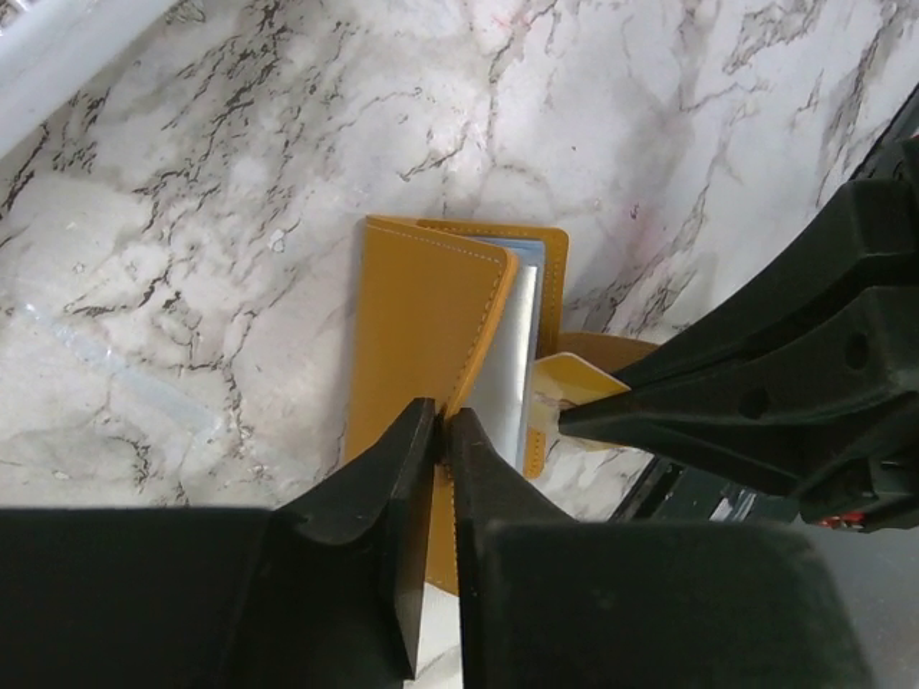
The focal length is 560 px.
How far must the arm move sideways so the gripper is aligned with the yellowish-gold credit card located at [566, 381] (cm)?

Right: 3.9 centimetres.

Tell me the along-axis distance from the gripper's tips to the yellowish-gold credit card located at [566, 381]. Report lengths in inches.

1.1 inches.

